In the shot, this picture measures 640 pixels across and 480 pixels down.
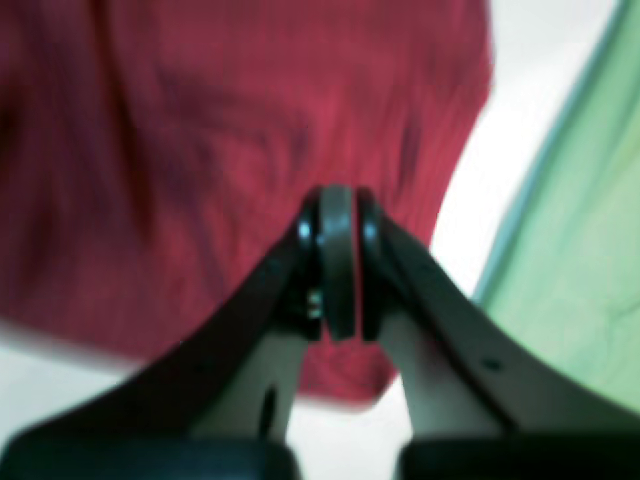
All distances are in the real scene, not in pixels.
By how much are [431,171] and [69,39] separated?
0.607ft

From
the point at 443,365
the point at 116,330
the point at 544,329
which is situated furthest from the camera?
the point at 544,329

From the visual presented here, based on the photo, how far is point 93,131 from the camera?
0.550ft

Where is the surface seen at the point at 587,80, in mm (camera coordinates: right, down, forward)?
(191, -114, 243)

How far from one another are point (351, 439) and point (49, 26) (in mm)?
252

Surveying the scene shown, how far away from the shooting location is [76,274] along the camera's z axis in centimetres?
17.2

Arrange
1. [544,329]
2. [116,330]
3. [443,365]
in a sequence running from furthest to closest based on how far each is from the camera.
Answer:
1. [544,329]
2. [116,330]
3. [443,365]

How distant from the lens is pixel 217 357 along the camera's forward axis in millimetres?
60

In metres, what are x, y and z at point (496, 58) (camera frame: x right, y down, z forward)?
(0.111, -0.114, 0.219)

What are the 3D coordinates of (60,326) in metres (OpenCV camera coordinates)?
(-0.115, 0.039, 0.173)

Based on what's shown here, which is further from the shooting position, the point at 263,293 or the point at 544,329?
the point at 544,329

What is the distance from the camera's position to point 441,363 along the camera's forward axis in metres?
0.061

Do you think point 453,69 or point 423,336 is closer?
point 423,336

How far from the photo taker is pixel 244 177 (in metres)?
0.187

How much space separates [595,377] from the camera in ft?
0.929

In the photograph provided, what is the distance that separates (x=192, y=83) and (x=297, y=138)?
54mm

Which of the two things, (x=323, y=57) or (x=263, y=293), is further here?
(x=323, y=57)

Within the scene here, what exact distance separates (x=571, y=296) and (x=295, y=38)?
0.857 feet

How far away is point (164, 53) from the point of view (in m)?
0.170

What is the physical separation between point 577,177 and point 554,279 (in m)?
0.076

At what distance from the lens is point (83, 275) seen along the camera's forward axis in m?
0.173

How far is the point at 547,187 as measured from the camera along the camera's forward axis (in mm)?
240

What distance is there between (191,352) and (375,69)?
0.185m
